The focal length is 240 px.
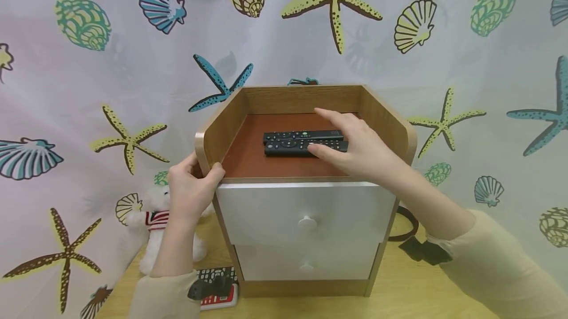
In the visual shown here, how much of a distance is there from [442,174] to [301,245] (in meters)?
0.56

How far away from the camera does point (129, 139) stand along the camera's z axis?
1.999 feet

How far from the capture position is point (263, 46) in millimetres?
533

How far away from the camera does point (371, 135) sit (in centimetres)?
26.8

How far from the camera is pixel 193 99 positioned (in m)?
0.60

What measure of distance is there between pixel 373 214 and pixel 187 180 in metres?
0.29

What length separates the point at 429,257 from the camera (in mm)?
257

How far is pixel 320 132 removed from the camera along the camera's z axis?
45.6 cm

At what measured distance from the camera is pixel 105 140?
58.2 centimetres

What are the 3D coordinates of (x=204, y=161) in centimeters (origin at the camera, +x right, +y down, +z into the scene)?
(-13.4, 0.5, 32.9)

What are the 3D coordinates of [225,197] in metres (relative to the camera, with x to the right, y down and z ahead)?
(-0.112, 0.065, 0.354)

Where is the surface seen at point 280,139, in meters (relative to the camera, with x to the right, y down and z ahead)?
(-0.035, -0.038, 0.426)

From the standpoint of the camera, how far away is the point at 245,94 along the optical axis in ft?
1.83

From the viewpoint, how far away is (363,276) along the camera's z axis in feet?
1.69

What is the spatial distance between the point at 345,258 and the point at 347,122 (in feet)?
1.07
